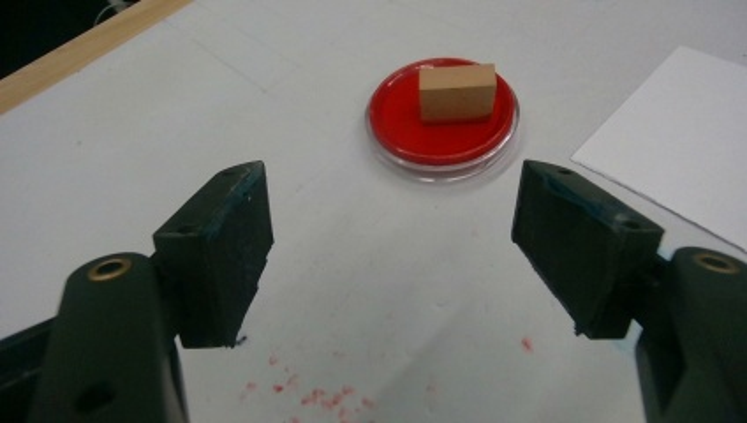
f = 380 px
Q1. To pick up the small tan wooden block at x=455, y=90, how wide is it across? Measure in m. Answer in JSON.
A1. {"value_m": 0.035}

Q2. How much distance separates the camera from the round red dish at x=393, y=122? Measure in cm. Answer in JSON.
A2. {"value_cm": 20.2}

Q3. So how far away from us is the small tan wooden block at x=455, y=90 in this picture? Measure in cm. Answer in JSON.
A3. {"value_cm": 17.9}

